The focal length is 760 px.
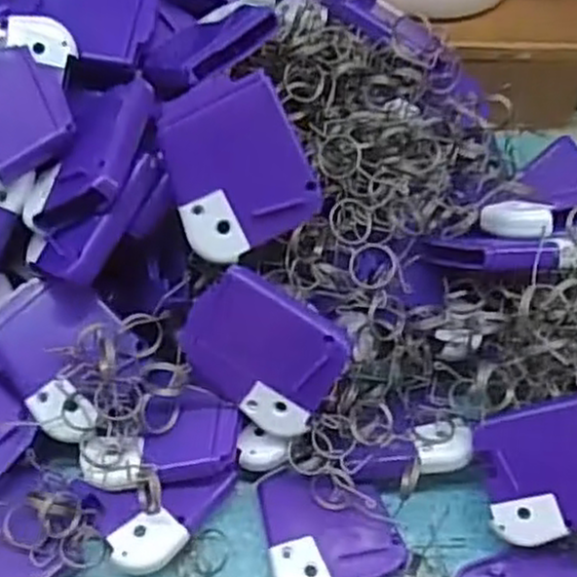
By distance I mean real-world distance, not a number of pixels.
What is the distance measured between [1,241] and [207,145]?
92mm

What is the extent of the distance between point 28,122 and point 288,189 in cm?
10.2

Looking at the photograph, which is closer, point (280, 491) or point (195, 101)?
point (195, 101)

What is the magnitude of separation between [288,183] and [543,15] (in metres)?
0.23

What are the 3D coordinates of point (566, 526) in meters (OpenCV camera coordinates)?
(0.108, 0.093, 0.294)

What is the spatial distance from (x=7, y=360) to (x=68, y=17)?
15.1 centimetres

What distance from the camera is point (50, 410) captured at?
29.5 centimetres

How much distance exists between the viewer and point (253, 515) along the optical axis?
318mm

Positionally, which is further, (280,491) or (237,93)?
(280,491)

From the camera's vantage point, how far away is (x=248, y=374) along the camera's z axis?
0.30 m

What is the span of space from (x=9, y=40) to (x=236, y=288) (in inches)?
5.37

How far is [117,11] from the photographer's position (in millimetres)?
331

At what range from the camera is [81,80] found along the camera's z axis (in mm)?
327

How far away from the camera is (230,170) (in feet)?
0.93

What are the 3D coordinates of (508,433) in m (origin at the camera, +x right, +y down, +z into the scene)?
(0.087, 0.058, 0.301)

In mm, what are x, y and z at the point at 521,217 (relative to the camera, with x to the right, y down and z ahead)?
(93, -28, 307)

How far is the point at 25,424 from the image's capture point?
0.986 ft

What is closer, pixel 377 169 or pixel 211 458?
pixel 211 458

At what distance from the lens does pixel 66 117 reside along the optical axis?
0.29 metres

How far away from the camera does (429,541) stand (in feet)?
1.04

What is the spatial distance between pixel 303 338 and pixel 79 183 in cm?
10.0
